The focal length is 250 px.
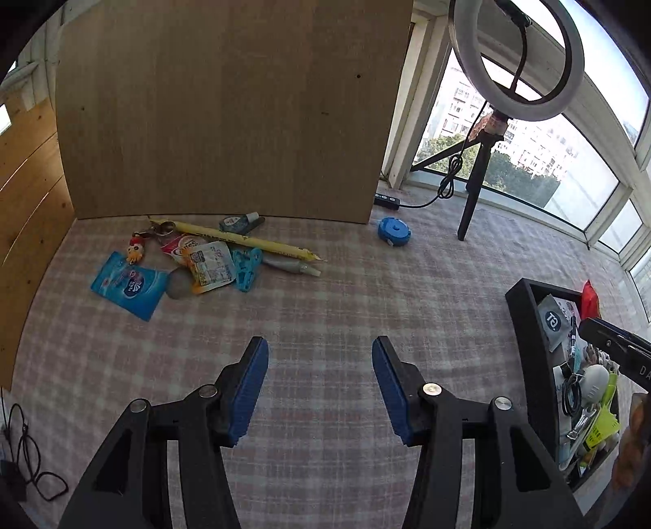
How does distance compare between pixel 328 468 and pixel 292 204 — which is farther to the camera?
pixel 292 204

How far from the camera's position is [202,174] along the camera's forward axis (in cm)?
32.8

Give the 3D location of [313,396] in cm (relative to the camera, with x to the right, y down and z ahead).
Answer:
(-0.9, 12.9, 24.5)

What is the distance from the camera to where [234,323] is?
28.2 centimetres

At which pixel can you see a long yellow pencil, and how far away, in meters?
(244,241), 0.325 meters

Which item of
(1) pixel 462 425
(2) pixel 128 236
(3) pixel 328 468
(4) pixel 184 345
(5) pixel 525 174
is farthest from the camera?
(5) pixel 525 174

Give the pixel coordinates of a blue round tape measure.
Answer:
(394, 231)

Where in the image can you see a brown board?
(228, 110)

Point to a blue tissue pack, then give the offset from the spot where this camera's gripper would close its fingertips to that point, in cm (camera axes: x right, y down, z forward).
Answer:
(128, 286), offset (-27.6, -2.1, 14.9)

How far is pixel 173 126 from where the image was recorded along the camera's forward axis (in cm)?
25.7

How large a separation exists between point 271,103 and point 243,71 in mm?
58

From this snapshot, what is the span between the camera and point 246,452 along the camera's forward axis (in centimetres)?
19.9

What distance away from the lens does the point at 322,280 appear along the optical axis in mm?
335

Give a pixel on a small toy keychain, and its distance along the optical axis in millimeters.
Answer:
(136, 247), 307 millimeters

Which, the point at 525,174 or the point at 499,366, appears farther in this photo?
the point at 525,174

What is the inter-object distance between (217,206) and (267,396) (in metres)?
0.299

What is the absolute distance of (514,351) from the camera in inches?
11.49

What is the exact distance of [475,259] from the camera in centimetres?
40.4

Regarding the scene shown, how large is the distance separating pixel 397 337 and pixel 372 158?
0.772ft

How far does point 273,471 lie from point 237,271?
239mm

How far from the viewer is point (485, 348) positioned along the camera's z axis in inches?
11.60

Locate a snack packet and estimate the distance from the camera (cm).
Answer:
(208, 265), 29.7 cm

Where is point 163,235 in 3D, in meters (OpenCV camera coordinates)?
(-0.235, -0.061, 0.315)
